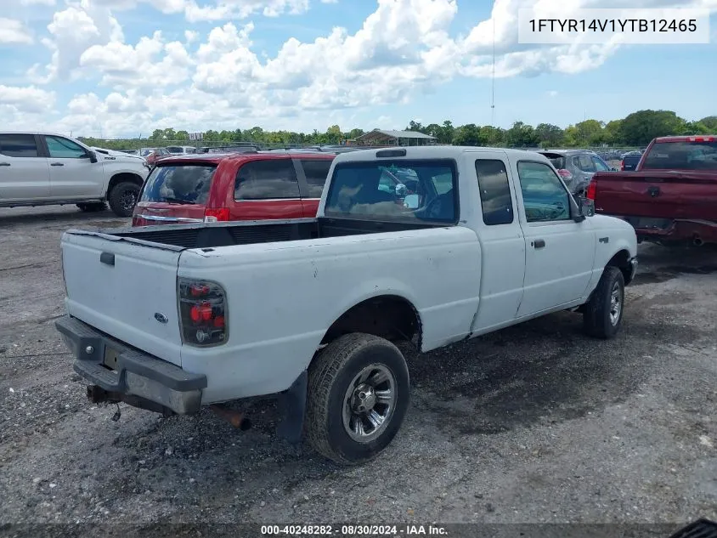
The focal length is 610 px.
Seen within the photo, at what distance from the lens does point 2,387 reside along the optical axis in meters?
4.68

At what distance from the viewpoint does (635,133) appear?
234ft

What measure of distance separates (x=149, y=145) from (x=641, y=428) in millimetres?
36165

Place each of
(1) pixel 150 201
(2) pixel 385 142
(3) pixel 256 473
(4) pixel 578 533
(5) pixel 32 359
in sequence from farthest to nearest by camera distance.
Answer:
(2) pixel 385 142 > (1) pixel 150 201 > (5) pixel 32 359 > (3) pixel 256 473 > (4) pixel 578 533

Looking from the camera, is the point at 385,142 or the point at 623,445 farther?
the point at 385,142

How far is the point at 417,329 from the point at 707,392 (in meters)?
2.43

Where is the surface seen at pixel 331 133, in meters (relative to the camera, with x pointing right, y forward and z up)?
(-2.76, 63.03, 13.93)

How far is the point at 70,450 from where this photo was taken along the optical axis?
3790 mm

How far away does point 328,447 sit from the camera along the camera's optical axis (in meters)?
3.36

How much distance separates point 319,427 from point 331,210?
7.53 ft

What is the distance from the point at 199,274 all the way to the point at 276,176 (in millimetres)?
4883

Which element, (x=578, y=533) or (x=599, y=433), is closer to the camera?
(x=578, y=533)

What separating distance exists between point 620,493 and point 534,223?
2177mm

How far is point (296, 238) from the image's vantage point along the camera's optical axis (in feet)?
16.5

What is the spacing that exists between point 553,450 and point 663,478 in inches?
24.1

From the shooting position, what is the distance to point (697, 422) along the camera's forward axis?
13.6 feet

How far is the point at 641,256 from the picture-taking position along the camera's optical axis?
10.5 meters

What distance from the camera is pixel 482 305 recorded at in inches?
170

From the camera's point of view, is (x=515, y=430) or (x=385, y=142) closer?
(x=515, y=430)

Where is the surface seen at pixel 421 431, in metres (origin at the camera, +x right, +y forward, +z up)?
(0.42, 4.05, -1.07)

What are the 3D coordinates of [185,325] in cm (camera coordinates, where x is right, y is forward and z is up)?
(-82, 288, -27)

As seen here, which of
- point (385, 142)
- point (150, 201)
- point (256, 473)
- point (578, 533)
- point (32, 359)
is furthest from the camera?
point (385, 142)

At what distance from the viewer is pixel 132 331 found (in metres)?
3.23
